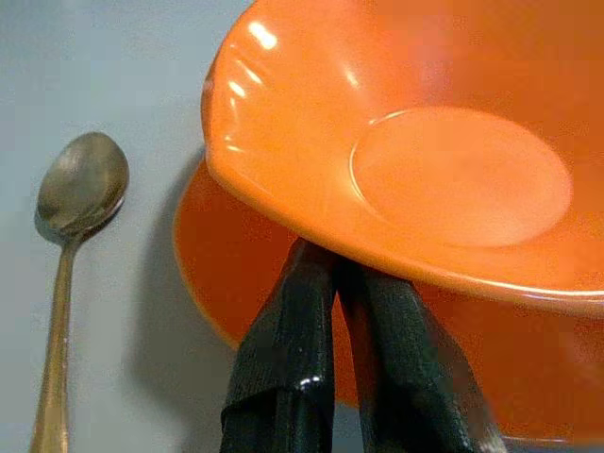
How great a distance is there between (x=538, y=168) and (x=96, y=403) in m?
0.172

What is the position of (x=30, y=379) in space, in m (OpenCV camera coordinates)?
(-0.088, 0.049, 0.121)

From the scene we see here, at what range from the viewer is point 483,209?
0.445 ft

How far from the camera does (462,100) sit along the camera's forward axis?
17.2cm

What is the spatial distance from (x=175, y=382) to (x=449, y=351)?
0.088 m

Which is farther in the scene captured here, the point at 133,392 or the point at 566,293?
the point at 133,392

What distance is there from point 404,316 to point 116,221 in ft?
0.458

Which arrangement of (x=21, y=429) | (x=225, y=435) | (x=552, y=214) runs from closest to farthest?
(x=225, y=435) < (x=21, y=429) < (x=552, y=214)

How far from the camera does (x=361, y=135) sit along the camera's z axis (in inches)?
6.47

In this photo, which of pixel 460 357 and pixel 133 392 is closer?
pixel 460 357

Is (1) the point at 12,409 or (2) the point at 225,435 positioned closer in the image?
(2) the point at 225,435

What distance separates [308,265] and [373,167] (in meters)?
0.087

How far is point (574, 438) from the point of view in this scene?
0.091 meters

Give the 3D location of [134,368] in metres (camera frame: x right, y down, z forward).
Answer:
(-0.055, 0.045, 0.121)

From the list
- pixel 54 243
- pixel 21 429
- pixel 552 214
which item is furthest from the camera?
pixel 54 243

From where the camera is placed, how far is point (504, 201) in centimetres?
13.8

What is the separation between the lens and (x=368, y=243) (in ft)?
0.245

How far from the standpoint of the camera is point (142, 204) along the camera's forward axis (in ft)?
0.551

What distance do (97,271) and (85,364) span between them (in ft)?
0.123

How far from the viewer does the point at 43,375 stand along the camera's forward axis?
0.121 m

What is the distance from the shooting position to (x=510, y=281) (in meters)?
0.070

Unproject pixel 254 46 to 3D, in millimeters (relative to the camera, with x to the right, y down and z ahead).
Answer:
(-19, -64, 138)

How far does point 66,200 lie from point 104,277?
0.124ft
